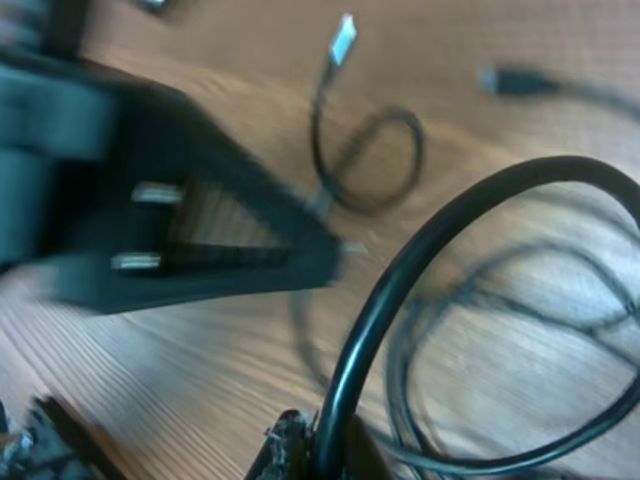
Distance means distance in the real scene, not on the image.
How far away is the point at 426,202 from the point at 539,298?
9.0 cm

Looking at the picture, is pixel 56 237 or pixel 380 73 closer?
pixel 56 237

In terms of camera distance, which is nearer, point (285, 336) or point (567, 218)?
point (567, 218)

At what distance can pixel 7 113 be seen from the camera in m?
0.11

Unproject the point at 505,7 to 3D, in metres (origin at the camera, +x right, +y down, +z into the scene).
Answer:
(0.114, -0.143, 0.314)

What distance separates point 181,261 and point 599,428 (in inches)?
8.97

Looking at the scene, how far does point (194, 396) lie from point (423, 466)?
0.671 ft

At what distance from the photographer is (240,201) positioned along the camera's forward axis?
153mm

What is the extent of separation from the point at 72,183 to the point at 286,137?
0.920ft

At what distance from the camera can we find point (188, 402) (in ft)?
1.41

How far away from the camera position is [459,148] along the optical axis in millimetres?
319

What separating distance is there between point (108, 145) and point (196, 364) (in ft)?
1.07

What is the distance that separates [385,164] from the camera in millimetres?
349

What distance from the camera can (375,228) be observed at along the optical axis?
0.35 meters

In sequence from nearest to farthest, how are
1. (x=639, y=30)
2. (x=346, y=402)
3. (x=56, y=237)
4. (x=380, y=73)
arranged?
(x=346, y=402) < (x=56, y=237) < (x=639, y=30) < (x=380, y=73)

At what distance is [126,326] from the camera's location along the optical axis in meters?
0.49

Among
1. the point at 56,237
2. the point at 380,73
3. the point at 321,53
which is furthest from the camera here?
the point at 321,53

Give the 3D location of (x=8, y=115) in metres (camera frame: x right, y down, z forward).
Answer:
(-0.066, -0.026, 0.111)

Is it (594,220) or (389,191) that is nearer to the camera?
(594,220)

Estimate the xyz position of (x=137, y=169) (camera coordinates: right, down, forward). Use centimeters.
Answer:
(-4.8, -1.9, 13.8)

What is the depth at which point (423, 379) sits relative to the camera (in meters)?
0.31

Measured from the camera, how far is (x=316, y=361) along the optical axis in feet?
1.18

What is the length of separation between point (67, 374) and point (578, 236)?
50.1cm
